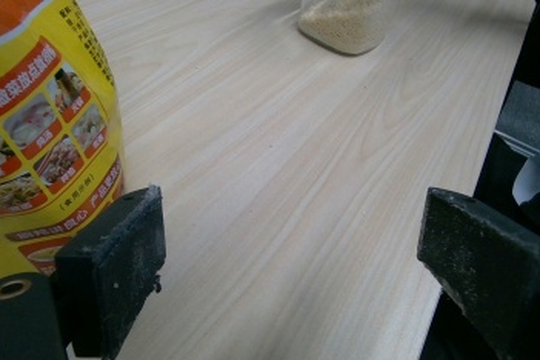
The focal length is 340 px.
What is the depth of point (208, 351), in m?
0.139
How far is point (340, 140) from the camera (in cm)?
22.8
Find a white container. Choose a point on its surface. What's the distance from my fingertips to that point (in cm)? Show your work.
Where the fingertips would meet: pixel (291, 206), depth ≈ 11.4 cm
White container: pixel (343, 23), depth ≈ 27.6 cm
Forward = object depth − fingertip depth = 27.6 − 11.4 = 16.2 cm
Right of the fingertips ≈ 5.7 cm
Down from the fingertips ≈ -14.1 cm
Distance = √(forward² + right² + down²) = √(16.2² + 5.7² + (-14.1)²) = 22.2 cm
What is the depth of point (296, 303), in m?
0.156
